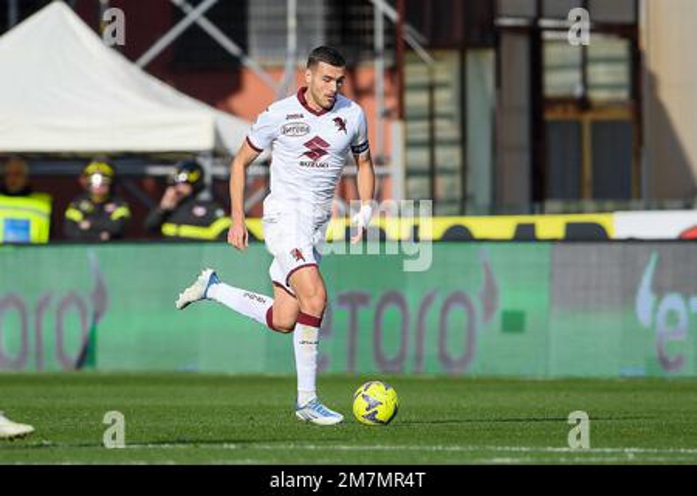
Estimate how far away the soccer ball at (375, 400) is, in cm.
1351.6
